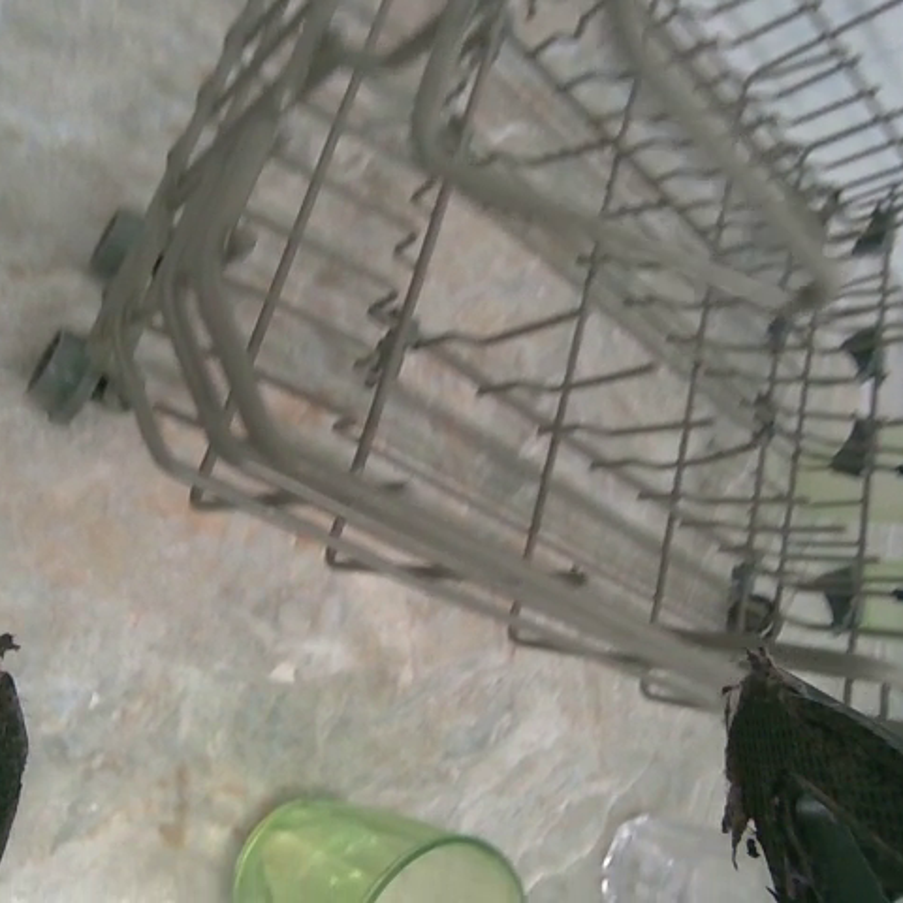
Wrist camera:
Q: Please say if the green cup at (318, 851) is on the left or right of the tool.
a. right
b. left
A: b
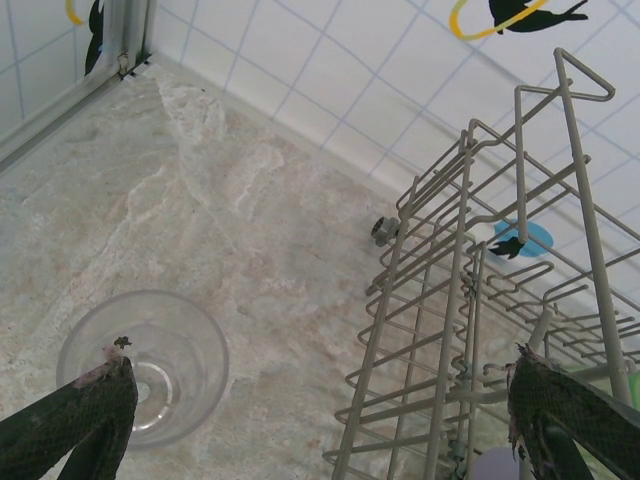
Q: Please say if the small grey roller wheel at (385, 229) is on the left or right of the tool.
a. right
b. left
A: a
